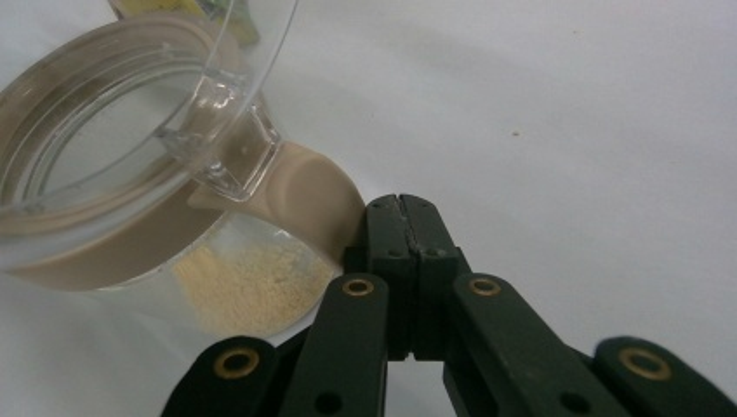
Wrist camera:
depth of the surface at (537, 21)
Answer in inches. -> Approximately 8.1 inches.
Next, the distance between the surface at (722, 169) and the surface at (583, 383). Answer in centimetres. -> 15.3 centimetres or so.
